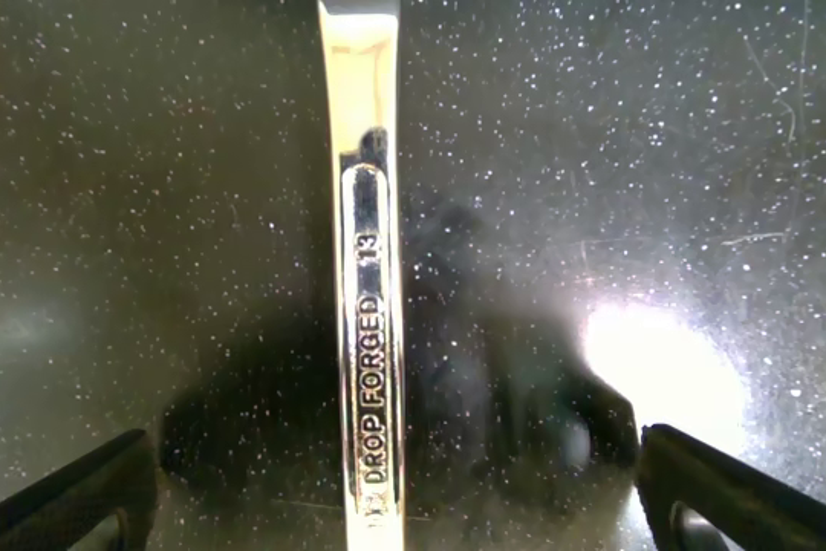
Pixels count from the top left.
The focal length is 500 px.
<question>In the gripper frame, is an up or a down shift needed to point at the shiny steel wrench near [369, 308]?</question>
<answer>up</answer>
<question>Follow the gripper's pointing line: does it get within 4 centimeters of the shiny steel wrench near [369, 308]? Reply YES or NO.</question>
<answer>YES</answer>
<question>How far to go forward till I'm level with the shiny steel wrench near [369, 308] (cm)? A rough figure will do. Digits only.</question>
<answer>1</answer>
